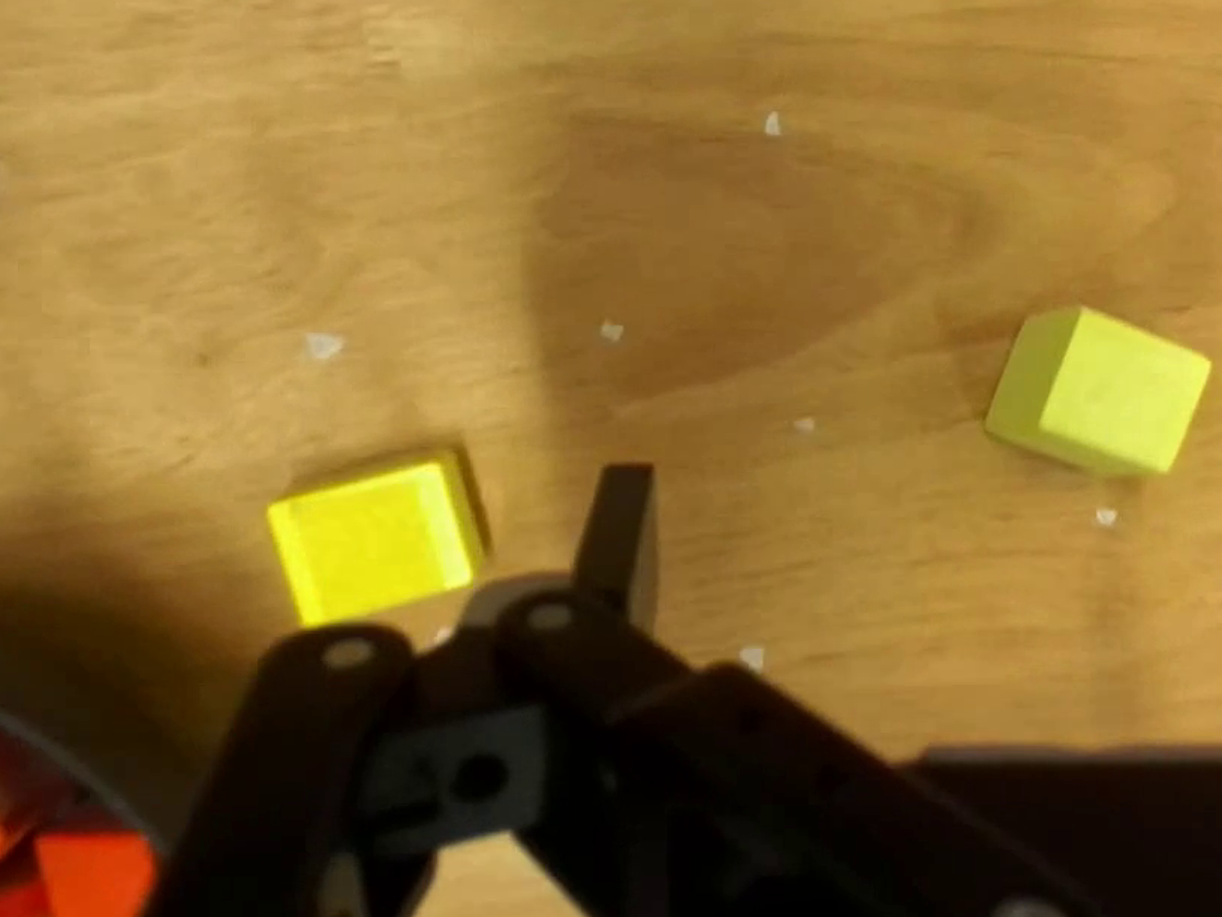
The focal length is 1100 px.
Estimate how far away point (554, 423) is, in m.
0.25
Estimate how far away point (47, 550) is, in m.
0.24
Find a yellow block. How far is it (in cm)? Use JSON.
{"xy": [378, 534], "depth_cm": 23.0}
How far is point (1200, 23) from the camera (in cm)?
25.9
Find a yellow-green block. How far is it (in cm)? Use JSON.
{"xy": [1096, 399], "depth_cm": 23.7}
